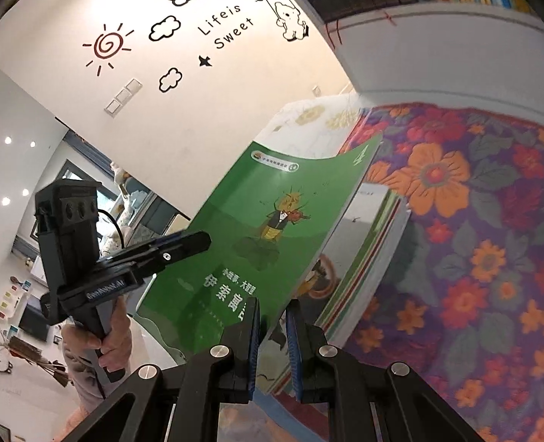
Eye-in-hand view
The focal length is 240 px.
If I'm looking through this camera, how far away is point (127, 269) (centimetres)? Return JSON.

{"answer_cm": 13.9}

Determine whether point (318, 108) is located at a distance greater than 100 cm from the camera. Return JSON.

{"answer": false}

Can you tell how far point (219, 71) is from the camera (centimetres)? Return JSON.

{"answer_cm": 130.3}

What's the z-distance of point (458, 352) from the camera (centimetres)? Return JSON.

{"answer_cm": 13.1}

what is distance of point (345, 365) to the camera
Measure in centimetres. Return JSON.

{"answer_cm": 6.5}

Between point (219, 71) and point (127, 269), how far is it (centimetres)? Return JSON.

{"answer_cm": 157.2}

Distance from camera to point (392, 91) minus distance to point (266, 397): what is it (centimetres)? Return JSON.

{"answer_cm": 20.4}

